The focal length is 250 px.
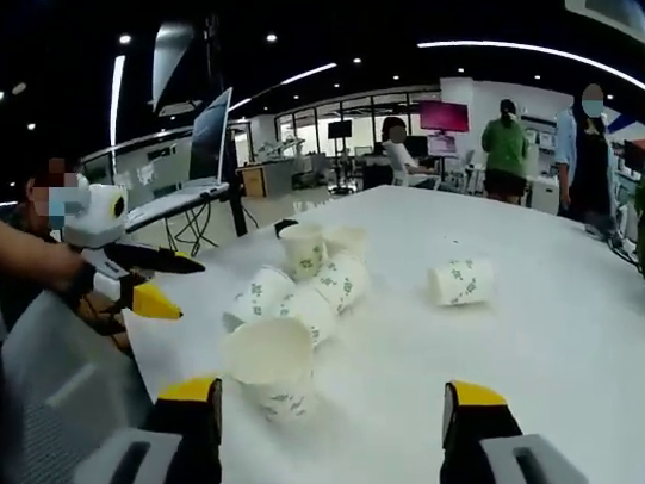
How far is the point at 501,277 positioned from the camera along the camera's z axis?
0.360 m

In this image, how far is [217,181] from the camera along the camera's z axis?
53.8 centimetres

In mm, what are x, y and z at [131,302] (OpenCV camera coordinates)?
(-174, 50, 175)

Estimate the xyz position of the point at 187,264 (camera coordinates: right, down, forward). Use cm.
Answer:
(-18.0, 2.6, 30.0)

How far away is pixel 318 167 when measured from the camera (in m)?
5.282

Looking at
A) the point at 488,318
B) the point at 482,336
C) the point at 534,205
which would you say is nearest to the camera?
the point at 482,336

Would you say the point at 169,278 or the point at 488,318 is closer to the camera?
the point at 488,318

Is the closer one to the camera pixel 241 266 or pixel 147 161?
pixel 241 266

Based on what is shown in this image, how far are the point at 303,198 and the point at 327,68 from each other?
98.89 inches

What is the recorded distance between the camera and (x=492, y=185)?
1930 millimetres

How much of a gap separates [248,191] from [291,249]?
5.221 m

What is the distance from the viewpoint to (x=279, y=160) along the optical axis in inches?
195.45

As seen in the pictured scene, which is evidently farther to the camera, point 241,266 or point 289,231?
point 241,266

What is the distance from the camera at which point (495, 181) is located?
6.199 feet

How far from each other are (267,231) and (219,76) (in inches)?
20.04

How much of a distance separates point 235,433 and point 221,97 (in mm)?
689

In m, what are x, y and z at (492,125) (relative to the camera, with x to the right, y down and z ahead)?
(1.558, -1.131, 1.761)

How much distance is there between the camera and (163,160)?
4694mm

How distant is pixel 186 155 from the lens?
4.907m

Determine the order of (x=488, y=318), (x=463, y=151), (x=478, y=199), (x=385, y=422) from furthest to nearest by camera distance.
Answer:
(x=463, y=151) > (x=478, y=199) > (x=488, y=318) > (x=385, y=422)

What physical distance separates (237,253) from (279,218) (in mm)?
3022

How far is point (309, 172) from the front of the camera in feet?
17.278

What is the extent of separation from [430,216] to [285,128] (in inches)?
227.57
